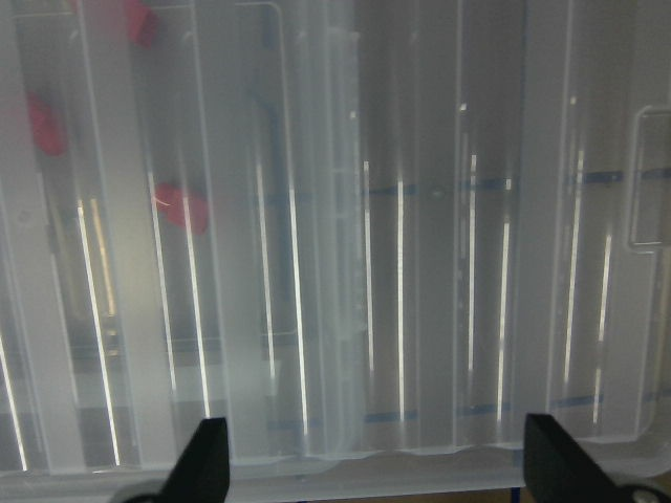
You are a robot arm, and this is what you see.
Operator: Please tell me whether the spot at pixel (x=187, y=458) or the spot at pixel (x=526, y=419) is farther from the camera. Use a full sentence.
Robot: Out of the spot at pixel (x=187, y=458) and the spot at pixel (x=526, y=419), the one further from the camera is the spot at pixel (x=526, y=419).
Operator: Is the spot at pixel (x=549, y=422) nearer the camera than the spot at pixel (x=45, y=136) is?
Robot: yes
Operator: Please verify whether the lens is less than 280 mm from the spot at pixel (x=216, y=439).
Robot: yes
Operator: Could you work out the distance between the spot at pixel (x=526, y=419) and the spot at pixel (x=45, y=136) in millimeters? Use a full sentence.
Robot: Taking depth into account, the spot at pixel (x=526, y=419) and the spot at pixel (x=45, y=136) are 326 mm apart.
